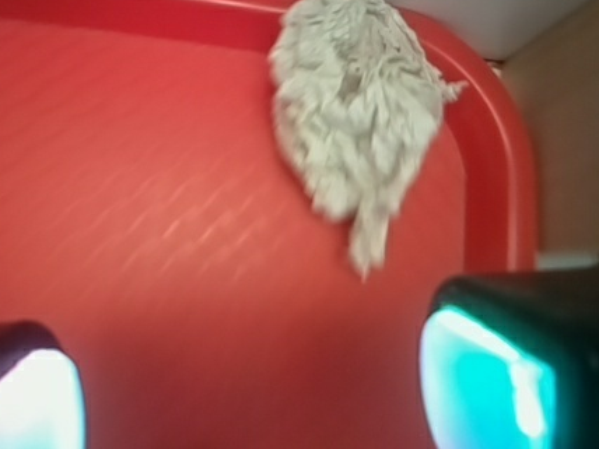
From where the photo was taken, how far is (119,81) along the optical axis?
165mm

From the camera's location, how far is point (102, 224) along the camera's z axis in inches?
6.24

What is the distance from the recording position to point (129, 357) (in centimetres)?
15.6

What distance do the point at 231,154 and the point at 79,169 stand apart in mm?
56

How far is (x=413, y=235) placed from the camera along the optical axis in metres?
0.184

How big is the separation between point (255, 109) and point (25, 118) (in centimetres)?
8.6

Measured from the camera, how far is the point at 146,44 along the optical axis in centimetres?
16.9

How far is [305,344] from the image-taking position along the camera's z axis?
0.171m

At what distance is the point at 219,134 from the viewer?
0.563 ft

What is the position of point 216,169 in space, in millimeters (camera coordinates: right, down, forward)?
(-31, -20, 170)

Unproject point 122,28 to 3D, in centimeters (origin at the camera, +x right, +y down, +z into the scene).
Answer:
(-6.8, -7.5, 16.6)

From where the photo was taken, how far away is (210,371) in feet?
0.533

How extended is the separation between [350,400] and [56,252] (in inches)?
4.63

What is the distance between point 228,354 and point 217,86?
10.0 cm

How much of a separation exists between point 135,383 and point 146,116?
0.314 feet

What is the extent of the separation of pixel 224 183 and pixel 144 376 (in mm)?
73

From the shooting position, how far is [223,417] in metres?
0.162

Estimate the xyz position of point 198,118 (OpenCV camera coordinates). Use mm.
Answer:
(-38, -40, 170)
